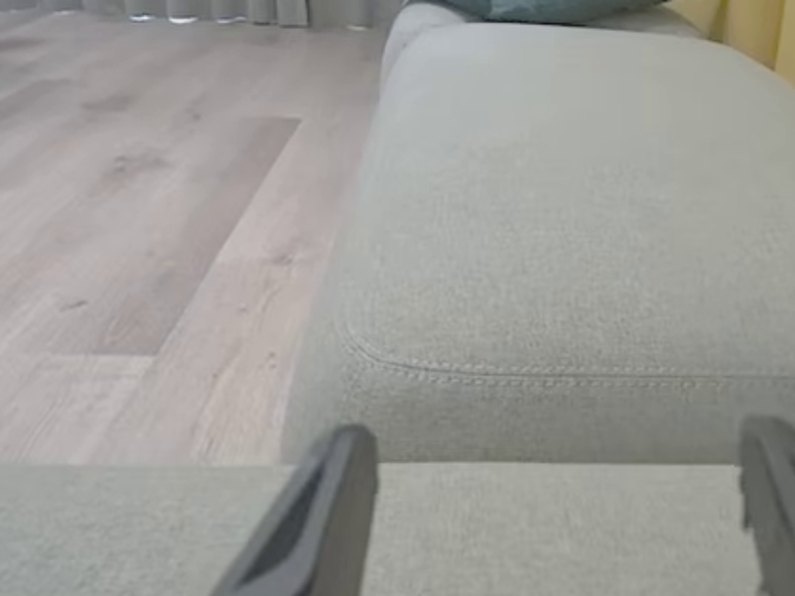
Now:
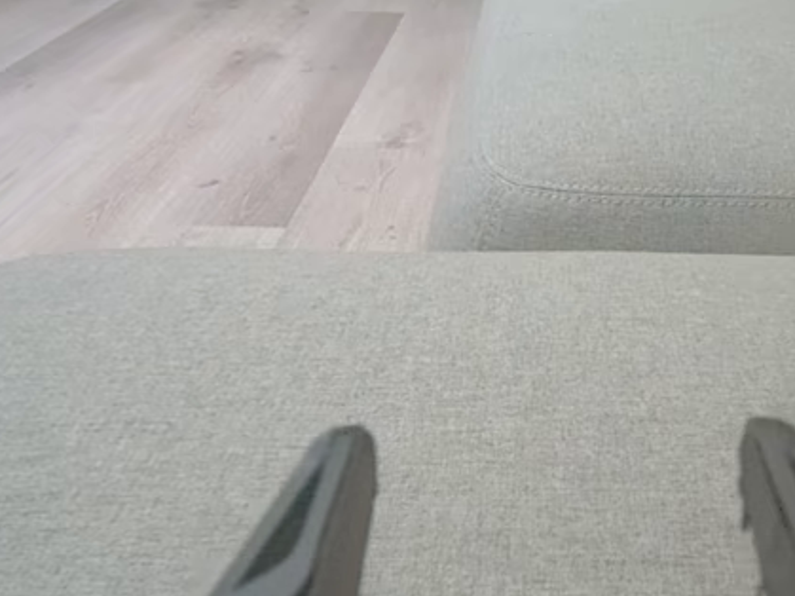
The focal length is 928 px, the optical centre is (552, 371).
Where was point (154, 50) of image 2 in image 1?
[30, 155]
